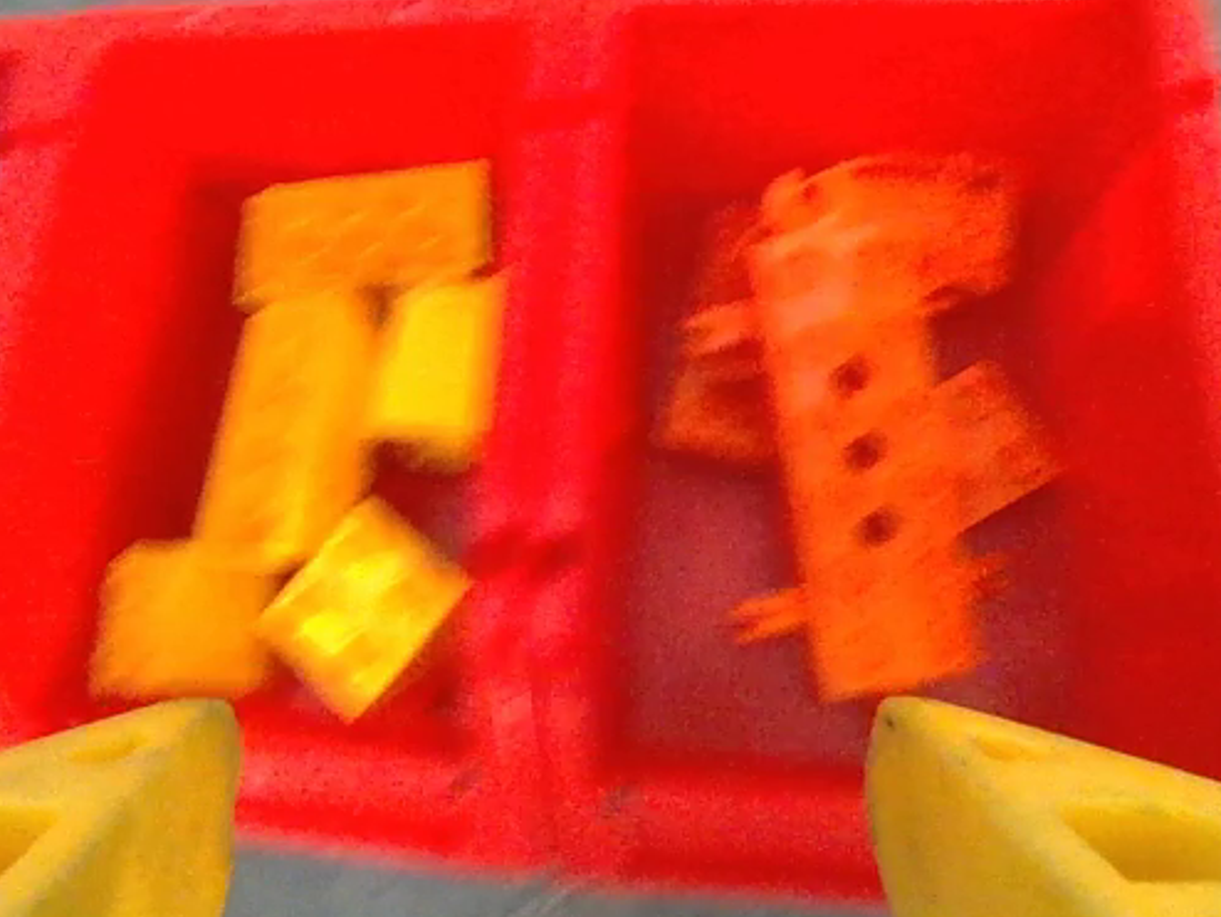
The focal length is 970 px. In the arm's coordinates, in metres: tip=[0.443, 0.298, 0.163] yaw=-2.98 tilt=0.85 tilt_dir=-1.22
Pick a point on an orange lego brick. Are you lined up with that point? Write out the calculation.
Orange lego brick: pixel (406, 228)
Going straight down, the gripper lands at: (663, 756)
Offset right in the image ≈ -0.062 m
Offset up in the image ≈ 0.129 m
Image right, in the arm's axes = (cos(yaw), sin(yaw)) = (cos(-2.98), sin(-2.98)) = (-0.987, -0.161)
Image up, in the arm's axes = (-sin(yaw), cos(yaw)) = (0.161, -0.987)
Move = offset right × image right + offset up × image up = -0.062 × (-0.987, -0.161) + 0.129 × (0.161, -0.987) = (0.082, -0.117) m
Target = tip + move = (0.443, 0.298) + (0.082, -0.117) = (0.525, 0.181) m
Distance to move = √(0.082² + (-0.117)²) = 0.143 m
Lined up (within 0.02 m)? 0.143 ≥ 0.02, so no
